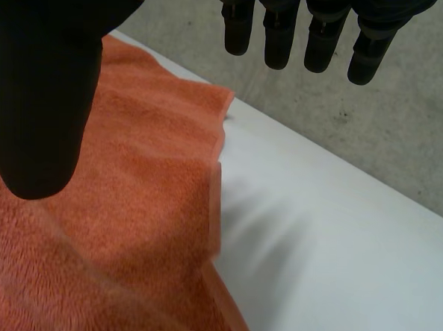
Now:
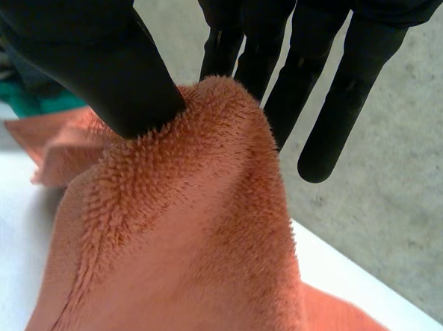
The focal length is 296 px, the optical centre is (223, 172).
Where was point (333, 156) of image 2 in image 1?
moved
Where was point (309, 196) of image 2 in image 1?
[330, 113]
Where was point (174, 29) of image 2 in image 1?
out of view
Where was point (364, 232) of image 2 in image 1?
[400, 148]
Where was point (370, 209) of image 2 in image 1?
[407, 119]
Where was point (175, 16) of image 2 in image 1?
out of view
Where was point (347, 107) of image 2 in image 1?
moved
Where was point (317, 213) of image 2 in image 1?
[342, 132]
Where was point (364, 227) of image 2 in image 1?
[399, 143]
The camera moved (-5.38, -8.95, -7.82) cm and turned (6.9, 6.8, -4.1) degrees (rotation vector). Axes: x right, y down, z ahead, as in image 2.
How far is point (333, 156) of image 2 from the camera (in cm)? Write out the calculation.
In image 1: it moved, so can't triangulate
Estimated depth: about 12.4 cm
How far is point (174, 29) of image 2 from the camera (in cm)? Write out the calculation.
In image 1: out of view, so can't triangulate
Estimated depth: about 80.4 cm
